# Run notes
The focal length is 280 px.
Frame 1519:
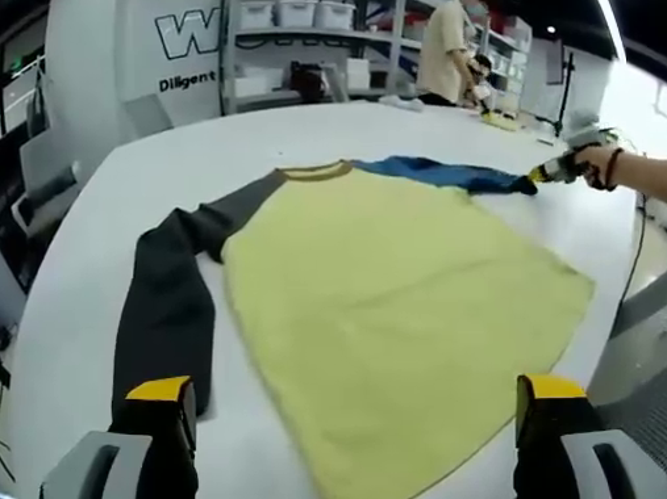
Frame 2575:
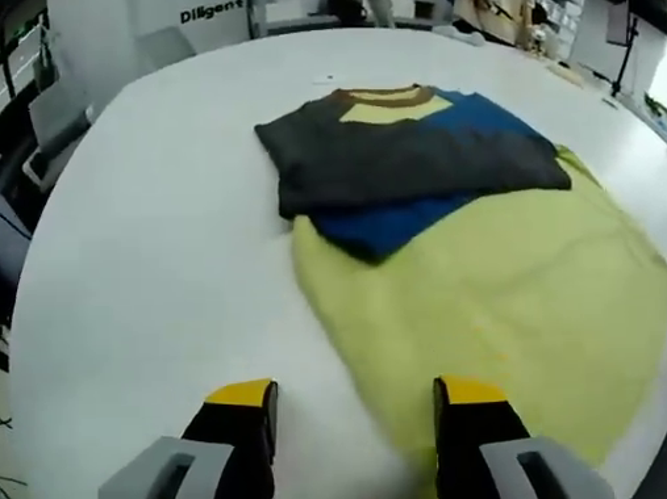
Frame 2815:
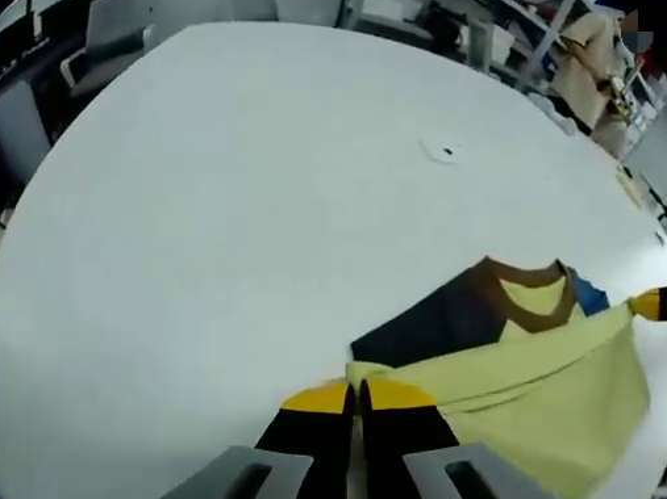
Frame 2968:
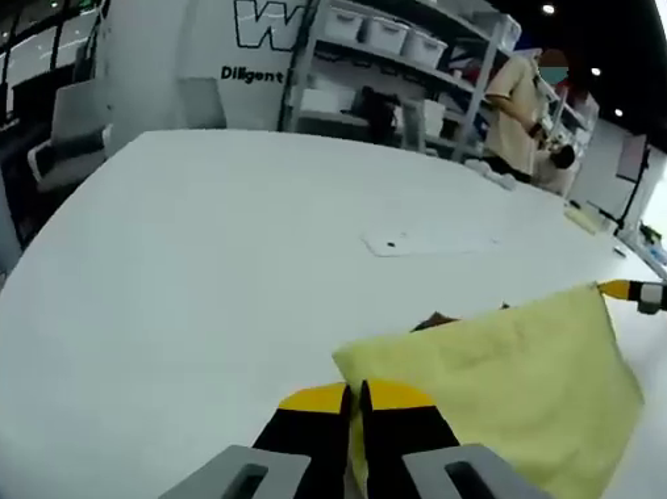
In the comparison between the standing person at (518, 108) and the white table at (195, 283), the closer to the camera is the white table.
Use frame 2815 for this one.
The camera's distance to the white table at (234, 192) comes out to 0.193 metres.
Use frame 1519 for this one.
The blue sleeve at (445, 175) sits 0.453 metres from the camera.
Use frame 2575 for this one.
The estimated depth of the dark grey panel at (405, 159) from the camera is 0.216 metres.
